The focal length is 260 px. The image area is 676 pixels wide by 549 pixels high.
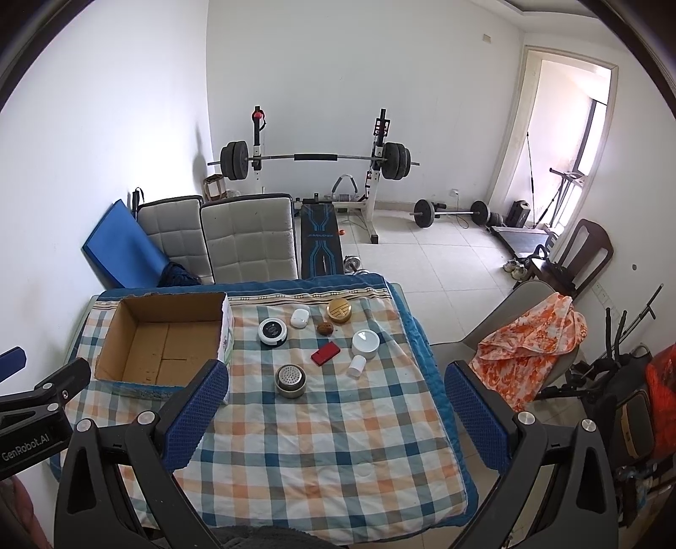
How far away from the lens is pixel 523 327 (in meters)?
0.706

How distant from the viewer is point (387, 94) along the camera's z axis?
5.512 feet

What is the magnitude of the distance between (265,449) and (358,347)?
1.008 ft

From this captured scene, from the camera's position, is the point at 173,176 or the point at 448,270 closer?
the point at 173,176

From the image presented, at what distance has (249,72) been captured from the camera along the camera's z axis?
4.834 ft

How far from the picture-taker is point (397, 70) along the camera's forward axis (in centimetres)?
151.8

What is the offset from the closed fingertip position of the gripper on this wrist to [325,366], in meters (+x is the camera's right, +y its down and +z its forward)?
(-0.019, 0.144, 0.442)

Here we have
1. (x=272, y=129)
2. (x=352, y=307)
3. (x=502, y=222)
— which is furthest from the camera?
(x=502, y=222)

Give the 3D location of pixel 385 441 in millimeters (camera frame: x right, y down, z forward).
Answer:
(102, 308, 448)

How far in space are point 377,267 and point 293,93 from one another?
154.0 centimetres

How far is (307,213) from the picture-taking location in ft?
6.596

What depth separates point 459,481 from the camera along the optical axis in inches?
14.75

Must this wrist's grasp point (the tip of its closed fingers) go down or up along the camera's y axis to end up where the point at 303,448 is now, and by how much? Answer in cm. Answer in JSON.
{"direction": "down", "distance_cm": 27.6}

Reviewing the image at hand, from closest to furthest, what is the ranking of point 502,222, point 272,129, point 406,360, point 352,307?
point 406,360
point 352,307
point 272,129
point 502,222

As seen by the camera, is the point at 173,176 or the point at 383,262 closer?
the point at 173,176

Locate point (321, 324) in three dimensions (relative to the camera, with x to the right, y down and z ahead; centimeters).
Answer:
(-3.0, 9.3, 64.1)

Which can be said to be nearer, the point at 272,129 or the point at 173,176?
the point at 173,176

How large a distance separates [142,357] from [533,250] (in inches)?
116.84

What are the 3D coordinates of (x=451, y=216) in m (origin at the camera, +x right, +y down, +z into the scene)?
(1.248, -0.738, 2.528)

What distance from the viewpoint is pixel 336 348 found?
60.2 cm

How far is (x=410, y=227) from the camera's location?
2292mm

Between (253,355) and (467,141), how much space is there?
2490 mm

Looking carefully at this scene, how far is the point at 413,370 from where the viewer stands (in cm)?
56.3

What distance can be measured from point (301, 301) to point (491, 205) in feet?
8.439

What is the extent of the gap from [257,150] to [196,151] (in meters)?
0.499

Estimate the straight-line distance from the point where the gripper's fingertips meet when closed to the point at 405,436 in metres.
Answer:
0.445

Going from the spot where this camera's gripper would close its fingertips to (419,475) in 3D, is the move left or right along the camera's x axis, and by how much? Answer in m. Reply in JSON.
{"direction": "right", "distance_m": 0.166}
